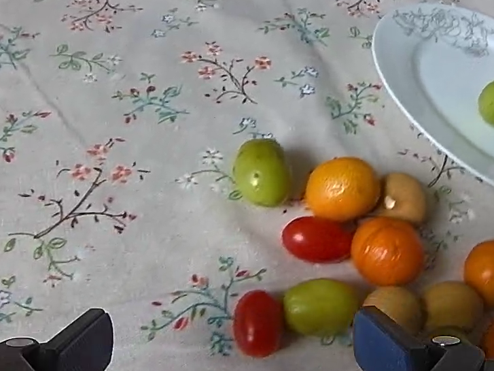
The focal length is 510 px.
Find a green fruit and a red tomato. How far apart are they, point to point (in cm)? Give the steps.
Green fruit: pixel (319, 305), depth ≈ 19.2 cm
Red tomato: pixel (258, 324), depth ≈ 18.7 cm
Offset in the image plane ≈ 2.5 cm
Depth offset = 19.2 - 18.7 = 0.5 cm
Distance = √(offset in the image plane² + depth offset²) = √(2.5² + 0.5²) = 2.5 cm
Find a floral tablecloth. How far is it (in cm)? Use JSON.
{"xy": [71, 106], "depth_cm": 26.7}
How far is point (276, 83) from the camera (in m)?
0.30
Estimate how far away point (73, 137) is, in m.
0.25
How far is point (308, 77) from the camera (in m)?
0.30
